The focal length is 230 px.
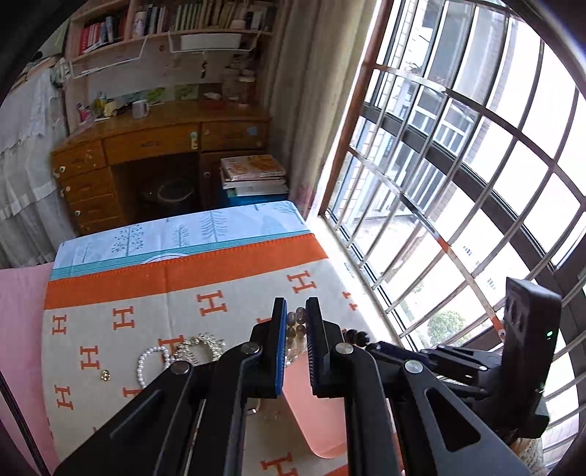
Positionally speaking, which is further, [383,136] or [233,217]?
[383,136]

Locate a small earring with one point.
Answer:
(105,375)

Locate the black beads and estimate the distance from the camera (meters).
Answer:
(357,335), 0.179 meters

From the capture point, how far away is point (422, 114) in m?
0.527

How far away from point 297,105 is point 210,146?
0.455 m

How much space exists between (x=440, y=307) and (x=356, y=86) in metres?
0.839

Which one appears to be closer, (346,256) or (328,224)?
(346,256)

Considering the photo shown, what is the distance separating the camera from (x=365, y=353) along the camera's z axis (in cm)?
7.4

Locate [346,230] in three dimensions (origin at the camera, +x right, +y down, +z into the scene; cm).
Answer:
(26.4, -8.6, 107.2)

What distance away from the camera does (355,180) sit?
2.937ft

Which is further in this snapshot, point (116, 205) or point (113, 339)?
point (116, 205)

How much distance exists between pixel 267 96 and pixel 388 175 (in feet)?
2.495

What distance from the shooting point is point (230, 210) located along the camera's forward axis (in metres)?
0.540

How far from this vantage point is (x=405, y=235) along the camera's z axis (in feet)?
2.504

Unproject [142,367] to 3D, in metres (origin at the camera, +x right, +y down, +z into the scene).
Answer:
(-0.235, 0.187, 0.261)

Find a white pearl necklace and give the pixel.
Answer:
[140,368]

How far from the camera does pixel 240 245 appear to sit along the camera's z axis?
1.538 ft

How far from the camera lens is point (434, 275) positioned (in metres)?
0.597

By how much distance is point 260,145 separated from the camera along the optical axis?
1.045 m

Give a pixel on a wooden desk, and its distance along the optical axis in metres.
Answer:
[154, 147], 0.829 metres

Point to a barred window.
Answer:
(458, 183)

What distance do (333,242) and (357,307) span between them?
2.151 ft
